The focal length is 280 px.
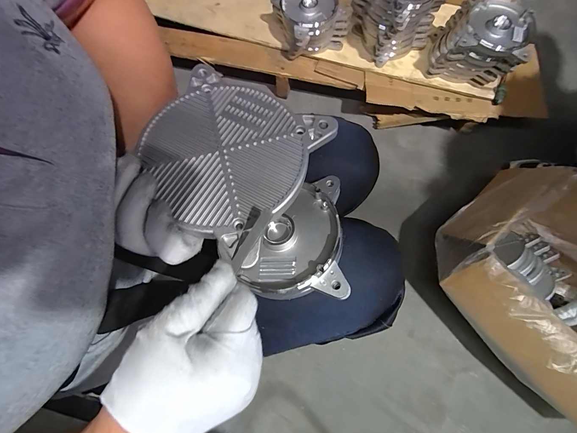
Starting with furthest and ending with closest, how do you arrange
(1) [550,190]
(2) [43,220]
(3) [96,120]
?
(1) [550,190] > (3) [96,120] > (2) [43,220]

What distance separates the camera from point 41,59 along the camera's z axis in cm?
16.1

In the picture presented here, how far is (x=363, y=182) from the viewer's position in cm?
39.8

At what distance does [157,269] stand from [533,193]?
25.82 inches

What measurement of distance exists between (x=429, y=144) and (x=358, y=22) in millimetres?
365

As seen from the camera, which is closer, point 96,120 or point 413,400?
point 96,120

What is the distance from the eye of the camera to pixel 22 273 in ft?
0.472

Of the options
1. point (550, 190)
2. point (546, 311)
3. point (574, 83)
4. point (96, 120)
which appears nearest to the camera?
point (96, 120)

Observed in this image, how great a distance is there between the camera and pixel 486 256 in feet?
1.676

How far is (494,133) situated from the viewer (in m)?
0.787

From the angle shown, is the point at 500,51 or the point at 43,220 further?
the point at 500,51

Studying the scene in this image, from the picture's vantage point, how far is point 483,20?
0.617m

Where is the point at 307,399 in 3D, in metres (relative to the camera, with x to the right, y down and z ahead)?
(0.042, 0.405, 0.631)

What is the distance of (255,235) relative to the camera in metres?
0.189

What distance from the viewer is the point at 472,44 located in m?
0.587

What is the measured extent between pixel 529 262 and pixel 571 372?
20.6 centimetres

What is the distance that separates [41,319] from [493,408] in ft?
2.705

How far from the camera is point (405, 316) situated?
0.669 m

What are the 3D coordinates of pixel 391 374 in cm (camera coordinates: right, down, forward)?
(23.2, 35.8, 64.7)

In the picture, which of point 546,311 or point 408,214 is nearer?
point 546,311

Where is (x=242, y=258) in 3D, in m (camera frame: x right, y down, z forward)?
(-0.031, 0.028, 0.193)

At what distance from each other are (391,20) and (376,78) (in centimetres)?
13.5

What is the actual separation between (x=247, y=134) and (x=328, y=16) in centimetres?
60.2
